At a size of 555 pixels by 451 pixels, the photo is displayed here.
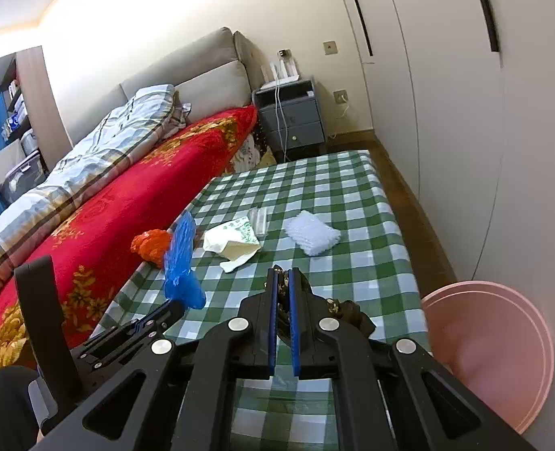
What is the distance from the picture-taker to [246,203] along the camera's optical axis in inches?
22.85

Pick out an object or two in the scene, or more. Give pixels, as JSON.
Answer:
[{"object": "pink bin", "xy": [493, 351]}, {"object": "white foam net", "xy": [313, 232]}]

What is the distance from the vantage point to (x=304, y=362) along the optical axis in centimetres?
6.7

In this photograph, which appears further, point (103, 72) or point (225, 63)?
point (103, 72)

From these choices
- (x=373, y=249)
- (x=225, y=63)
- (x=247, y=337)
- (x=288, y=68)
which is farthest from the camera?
(x=288, y=68)

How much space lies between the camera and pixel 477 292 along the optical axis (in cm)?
26.5

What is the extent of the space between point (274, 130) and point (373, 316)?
119.9 centimetres

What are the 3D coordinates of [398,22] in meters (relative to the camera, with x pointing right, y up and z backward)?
(0.348, 0.581, -0.467)

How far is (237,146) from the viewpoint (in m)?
0.996

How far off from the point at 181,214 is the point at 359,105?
1381 millimetres

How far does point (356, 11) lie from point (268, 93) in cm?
68.6

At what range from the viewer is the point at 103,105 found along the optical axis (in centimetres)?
137.2

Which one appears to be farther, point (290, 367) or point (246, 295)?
point (246, 295)

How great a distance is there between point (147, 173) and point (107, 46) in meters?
1.720

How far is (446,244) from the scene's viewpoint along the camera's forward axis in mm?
576

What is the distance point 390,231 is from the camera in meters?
0.359

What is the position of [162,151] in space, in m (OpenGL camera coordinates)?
(-0.451, 0.284, -0.862)

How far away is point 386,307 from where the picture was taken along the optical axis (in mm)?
264
